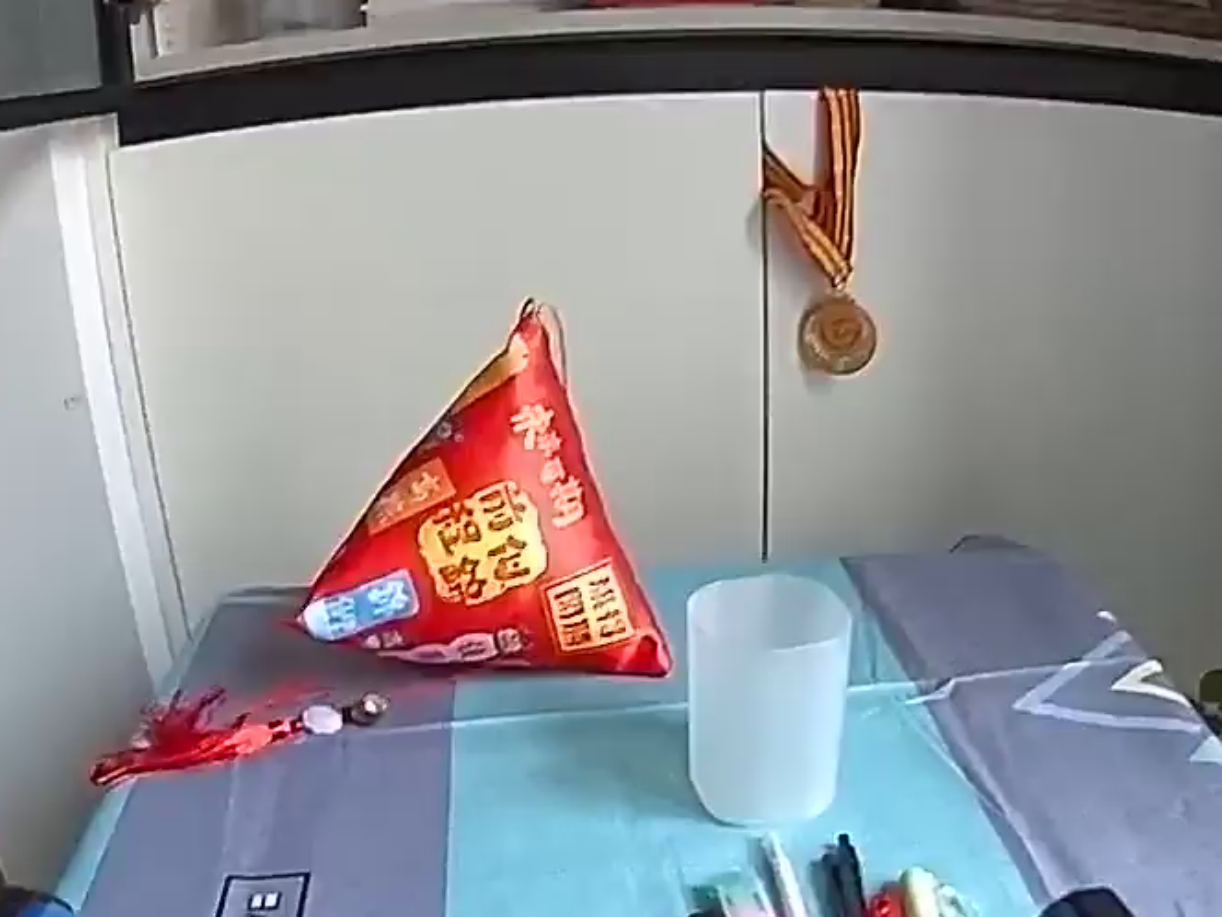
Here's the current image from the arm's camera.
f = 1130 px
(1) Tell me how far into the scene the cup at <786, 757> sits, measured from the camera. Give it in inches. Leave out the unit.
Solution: 19.5
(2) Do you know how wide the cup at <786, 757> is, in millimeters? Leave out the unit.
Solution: 70
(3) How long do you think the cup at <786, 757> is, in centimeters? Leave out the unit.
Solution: 11.6
